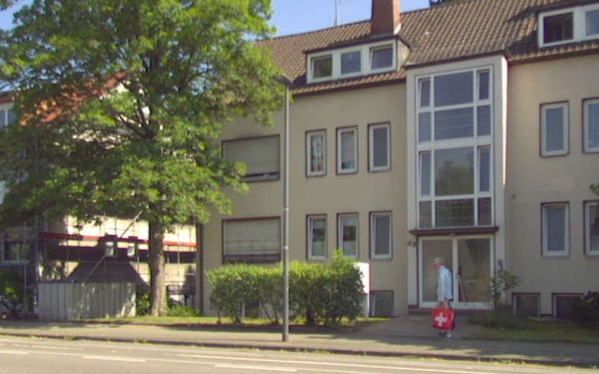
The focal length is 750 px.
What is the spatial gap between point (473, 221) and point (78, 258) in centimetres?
1714

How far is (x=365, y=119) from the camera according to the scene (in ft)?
83.1

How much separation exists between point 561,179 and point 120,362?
574 inches

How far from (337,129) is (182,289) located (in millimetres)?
17341

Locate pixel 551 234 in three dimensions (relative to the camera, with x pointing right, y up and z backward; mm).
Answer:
(7249, -1382, -22757)

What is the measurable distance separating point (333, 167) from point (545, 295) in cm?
773

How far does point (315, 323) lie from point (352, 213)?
6.75m

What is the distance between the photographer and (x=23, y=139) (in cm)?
2466

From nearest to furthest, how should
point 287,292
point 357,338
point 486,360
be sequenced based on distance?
point 486,360 → point 357,338 → point 287,292

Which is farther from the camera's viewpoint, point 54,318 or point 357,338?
point 54,318

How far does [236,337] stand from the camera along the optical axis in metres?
18.2

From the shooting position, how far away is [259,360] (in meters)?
13.9

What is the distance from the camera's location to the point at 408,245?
2429 cm

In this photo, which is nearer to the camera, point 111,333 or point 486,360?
point 486,360

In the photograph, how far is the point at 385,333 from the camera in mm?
18664

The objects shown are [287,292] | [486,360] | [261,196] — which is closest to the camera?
[486,360]

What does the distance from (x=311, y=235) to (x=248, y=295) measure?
687 centimetres

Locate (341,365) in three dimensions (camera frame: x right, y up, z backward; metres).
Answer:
(0.71, -2.98, -12.89)

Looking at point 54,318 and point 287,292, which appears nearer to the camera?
point 287,292

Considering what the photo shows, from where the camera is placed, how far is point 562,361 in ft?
44.6

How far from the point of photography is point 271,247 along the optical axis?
26449 millimetres

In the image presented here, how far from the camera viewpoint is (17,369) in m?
11.9

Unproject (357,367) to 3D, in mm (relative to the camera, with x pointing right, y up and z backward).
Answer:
(948, -2899, -12401)
